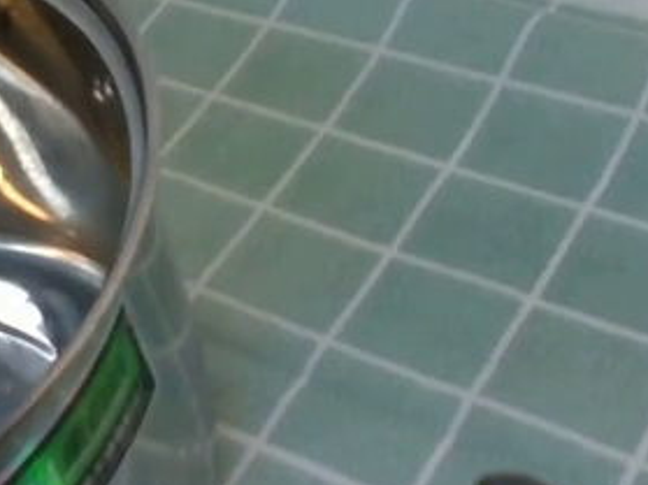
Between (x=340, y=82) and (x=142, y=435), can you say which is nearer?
(x=142, y=435)

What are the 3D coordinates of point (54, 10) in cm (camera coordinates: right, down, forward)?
(-6.9, -6.0, 35.7)

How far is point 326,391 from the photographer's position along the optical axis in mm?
408

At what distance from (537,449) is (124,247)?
0.488 feet

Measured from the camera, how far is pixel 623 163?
1.470 ft

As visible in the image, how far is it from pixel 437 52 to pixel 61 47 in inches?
6.54

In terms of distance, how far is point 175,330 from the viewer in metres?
0.334

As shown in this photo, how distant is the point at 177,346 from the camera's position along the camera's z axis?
1.104ft

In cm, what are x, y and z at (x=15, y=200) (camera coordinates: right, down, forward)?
(-9.6, -1.3, 43.1)

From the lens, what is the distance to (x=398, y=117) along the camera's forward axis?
476 millimetres

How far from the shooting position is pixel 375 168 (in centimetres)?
46.2

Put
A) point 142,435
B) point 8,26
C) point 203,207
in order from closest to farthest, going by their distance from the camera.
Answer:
point 142,435, point 8,26, point 203,207

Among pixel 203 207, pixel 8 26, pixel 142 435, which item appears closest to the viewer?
pixel 142 435

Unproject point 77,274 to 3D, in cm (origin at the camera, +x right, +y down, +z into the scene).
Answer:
(-7.6, 1.0, 42.9)

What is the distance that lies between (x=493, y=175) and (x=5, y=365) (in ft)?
0.539

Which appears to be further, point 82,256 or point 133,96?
point 82,256

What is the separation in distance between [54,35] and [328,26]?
162mm

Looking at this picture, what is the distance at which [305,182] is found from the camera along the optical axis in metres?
0.462

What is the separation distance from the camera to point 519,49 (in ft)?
1.596

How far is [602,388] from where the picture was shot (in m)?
0.397

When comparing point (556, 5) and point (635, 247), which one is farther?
point (556, 5)

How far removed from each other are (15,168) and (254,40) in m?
0.123

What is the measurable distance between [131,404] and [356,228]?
155 mm
